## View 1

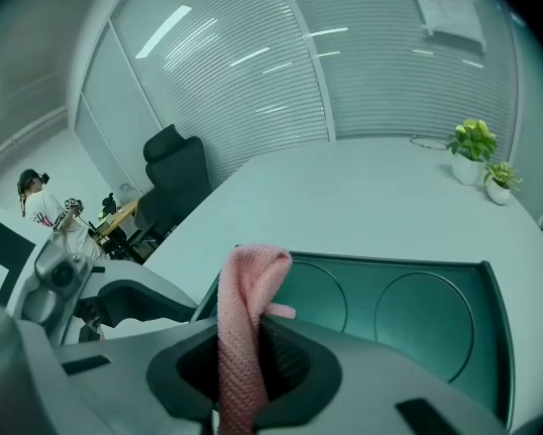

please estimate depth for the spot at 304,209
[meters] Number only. 0.308
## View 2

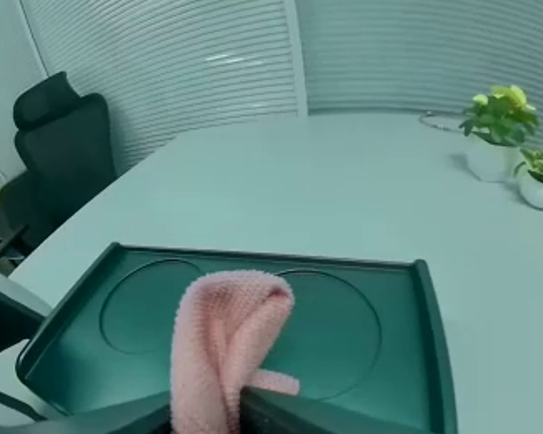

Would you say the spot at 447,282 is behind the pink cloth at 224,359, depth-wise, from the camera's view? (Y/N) Y.
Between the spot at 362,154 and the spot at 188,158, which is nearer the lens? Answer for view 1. spot at 362,154
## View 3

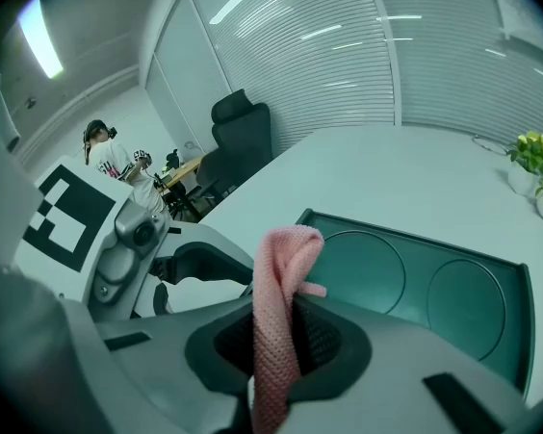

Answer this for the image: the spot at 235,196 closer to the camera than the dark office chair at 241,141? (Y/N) Y.
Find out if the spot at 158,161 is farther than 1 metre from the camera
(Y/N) Y.
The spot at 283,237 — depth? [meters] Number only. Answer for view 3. 0.097
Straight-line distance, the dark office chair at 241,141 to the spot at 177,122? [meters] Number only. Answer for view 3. 1.601
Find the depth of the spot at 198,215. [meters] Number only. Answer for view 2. 0.362
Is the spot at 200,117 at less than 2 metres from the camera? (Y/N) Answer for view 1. Y.
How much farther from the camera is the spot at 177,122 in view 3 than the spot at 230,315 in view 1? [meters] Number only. 1.638
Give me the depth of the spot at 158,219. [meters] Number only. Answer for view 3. 0.106
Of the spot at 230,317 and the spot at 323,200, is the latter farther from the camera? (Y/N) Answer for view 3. Y.
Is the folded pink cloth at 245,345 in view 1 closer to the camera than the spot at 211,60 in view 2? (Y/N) Y.
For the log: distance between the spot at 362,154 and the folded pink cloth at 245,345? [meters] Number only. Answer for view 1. 0.589
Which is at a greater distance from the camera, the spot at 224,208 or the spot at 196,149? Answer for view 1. spot at 196,149
